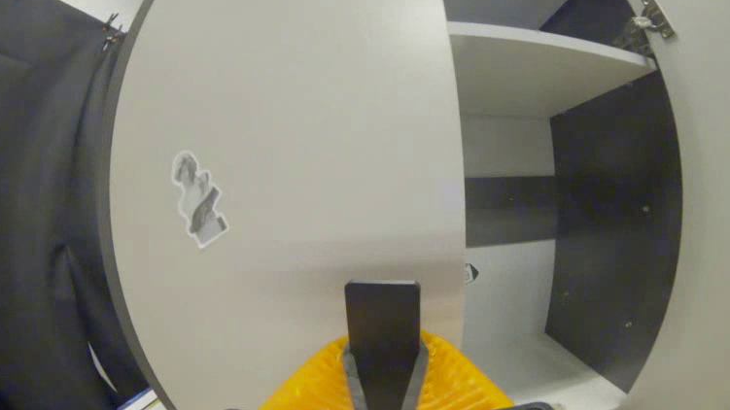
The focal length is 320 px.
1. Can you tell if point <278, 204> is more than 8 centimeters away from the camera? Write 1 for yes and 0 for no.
1
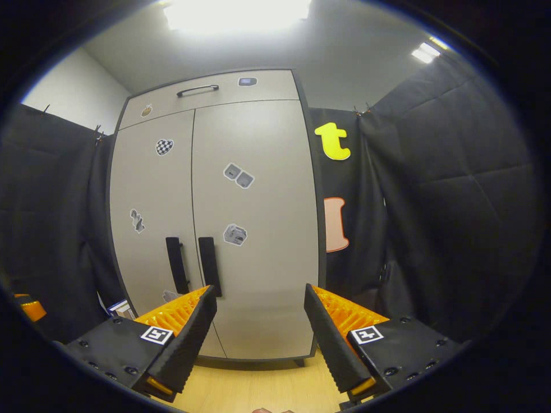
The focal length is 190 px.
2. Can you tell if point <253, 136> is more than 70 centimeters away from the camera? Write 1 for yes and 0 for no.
0
